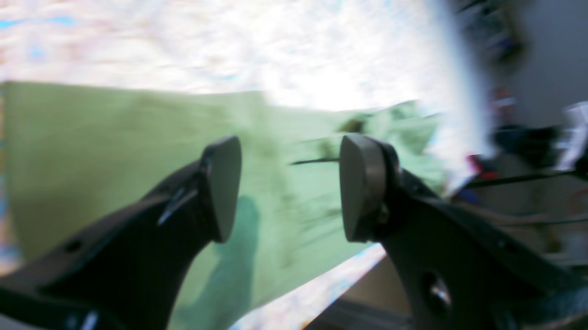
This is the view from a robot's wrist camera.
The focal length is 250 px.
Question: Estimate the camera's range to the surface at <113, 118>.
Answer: Approximately 6.4 in.

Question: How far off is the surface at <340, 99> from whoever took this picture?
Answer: Approximately 13.7 in.

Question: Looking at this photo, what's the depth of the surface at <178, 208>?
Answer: Approximately 2.9 in.

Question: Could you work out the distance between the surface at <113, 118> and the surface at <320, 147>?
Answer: Approximately 7.3 in.

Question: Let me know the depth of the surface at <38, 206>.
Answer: Approximately 5.2 in.

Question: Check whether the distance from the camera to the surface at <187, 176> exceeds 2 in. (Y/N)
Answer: Y.

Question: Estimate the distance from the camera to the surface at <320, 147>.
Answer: Approximately 10.9 in.

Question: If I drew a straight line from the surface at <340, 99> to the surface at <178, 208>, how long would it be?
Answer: Approximately 12.2 in.

